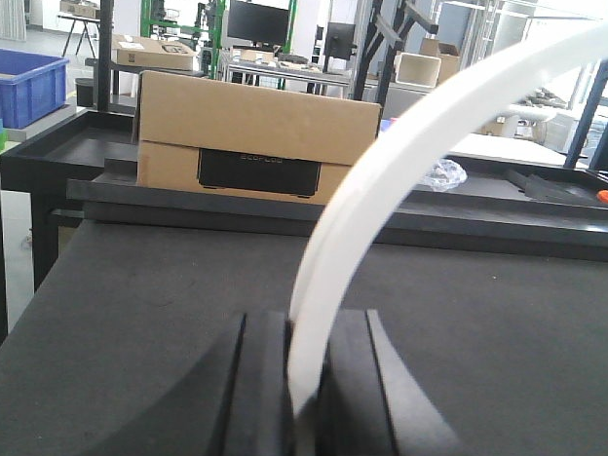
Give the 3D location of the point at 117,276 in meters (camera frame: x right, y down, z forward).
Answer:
(-0.285, 0.074, 0.742)

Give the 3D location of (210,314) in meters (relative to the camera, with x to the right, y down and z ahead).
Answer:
(-0.133, 0.123, 0.696)

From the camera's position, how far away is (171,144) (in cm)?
87.2

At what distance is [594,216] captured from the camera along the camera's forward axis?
4.280ft

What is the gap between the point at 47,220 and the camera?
1264 mm

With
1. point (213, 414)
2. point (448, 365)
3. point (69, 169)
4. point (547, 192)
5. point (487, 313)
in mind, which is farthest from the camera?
point (547, 192)

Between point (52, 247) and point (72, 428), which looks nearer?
point (72, 428)

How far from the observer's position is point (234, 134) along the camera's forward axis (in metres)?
0.886

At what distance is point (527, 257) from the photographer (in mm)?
1073

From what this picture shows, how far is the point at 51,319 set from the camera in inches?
24.86

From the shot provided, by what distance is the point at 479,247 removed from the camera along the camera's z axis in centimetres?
105.6

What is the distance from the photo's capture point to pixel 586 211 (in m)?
1.299

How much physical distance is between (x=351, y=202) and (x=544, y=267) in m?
1.081

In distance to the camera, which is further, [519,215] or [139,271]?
[519,215]

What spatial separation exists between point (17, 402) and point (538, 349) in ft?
2.308

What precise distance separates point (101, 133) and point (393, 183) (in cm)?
157.4

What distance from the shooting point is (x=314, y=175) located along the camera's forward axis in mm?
949

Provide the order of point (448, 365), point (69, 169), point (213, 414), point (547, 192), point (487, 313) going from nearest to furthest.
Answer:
1. point (213, 414)
2. point (448, 365)
3. point (487, 313)
4. point (69, 169)
5. point (547, 192)

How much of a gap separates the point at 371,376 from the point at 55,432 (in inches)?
19.84

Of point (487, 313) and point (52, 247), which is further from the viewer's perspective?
point (52, 247)

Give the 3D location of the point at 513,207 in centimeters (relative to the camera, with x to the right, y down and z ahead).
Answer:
(54.2, -5.5, 126.6)

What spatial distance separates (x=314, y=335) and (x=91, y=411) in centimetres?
50.6
